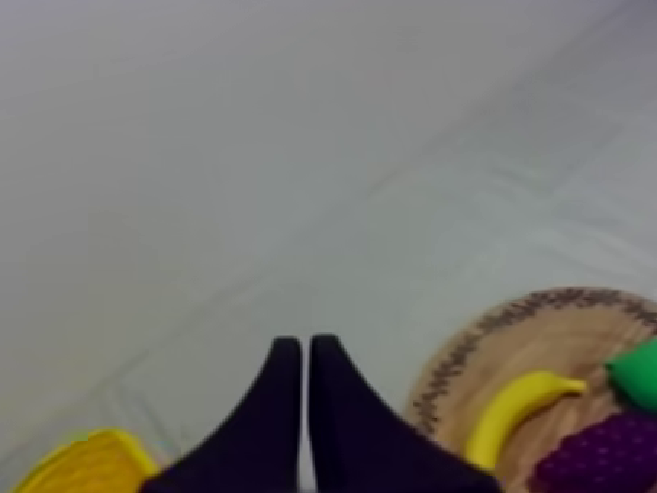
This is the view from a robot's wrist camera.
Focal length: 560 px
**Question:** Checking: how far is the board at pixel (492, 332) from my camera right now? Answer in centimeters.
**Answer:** 55.0 centimeters from the camera.

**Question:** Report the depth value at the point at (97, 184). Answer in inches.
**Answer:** I'd estimate 22.3 inches.

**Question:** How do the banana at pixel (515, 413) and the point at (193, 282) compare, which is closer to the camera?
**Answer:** The banana at pixel (515, 413), by the look of it.

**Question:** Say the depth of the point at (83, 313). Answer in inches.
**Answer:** That's 23.9 inches.

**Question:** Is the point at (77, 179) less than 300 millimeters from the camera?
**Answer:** no

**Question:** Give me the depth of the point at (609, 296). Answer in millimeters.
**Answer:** Looks like 538 millimeters.

